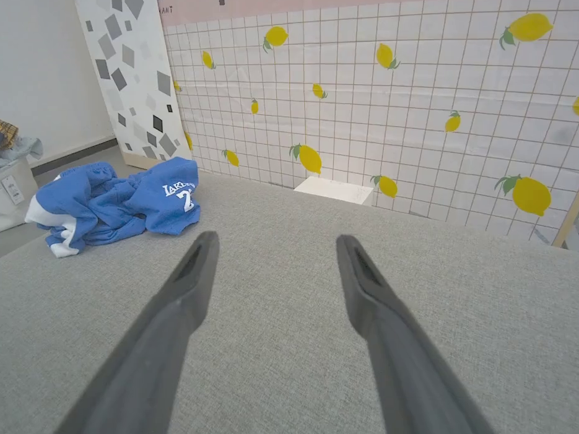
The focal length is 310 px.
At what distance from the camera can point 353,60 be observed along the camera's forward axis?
0.790 m

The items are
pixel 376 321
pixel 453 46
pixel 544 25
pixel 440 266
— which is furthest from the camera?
pixel 453 46

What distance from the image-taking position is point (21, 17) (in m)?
1.277

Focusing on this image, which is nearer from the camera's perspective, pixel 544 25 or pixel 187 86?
pixel 544 25

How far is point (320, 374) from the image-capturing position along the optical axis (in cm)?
22.0

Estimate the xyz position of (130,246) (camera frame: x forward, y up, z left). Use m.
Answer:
(0.364, -0.036, 0.197)

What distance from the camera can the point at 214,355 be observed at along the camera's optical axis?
0.235m

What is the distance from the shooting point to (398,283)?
0.291m

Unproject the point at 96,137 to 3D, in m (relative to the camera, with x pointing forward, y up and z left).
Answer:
(1.769, 0.487, 1.184)

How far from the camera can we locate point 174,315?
75 mm

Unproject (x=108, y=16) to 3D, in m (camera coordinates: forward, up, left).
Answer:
(1.113, 0.788, 0.707)

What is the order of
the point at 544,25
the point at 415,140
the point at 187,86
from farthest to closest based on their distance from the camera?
the point at 187,86 → the point at 415,140 → the point at 544,25

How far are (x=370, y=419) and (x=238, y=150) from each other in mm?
1036

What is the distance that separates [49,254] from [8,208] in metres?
1.071

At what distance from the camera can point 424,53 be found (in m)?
0.710

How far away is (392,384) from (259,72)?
999 millimetres

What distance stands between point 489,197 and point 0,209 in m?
1.641

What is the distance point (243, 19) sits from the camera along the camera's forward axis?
2.865ft

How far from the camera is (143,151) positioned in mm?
1432

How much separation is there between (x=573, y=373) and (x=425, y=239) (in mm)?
170

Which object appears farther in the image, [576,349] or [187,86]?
[187,86]

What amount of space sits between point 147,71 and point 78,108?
0.802 meters

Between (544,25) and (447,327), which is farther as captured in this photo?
(544,25)
